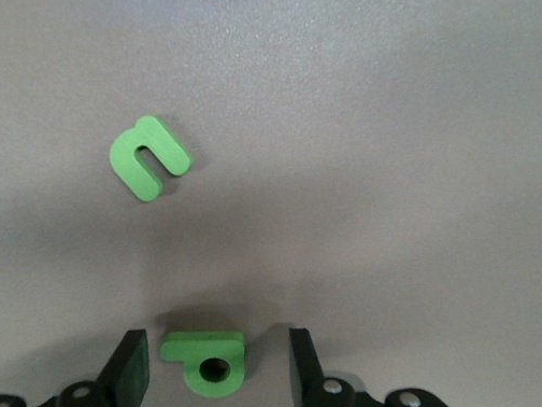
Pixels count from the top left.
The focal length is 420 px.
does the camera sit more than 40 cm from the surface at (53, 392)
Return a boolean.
false

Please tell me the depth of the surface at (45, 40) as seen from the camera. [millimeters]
137 mm

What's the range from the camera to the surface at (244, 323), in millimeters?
162 mm

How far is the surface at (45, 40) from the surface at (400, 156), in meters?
0.133 m

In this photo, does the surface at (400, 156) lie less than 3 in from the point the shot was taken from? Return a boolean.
false

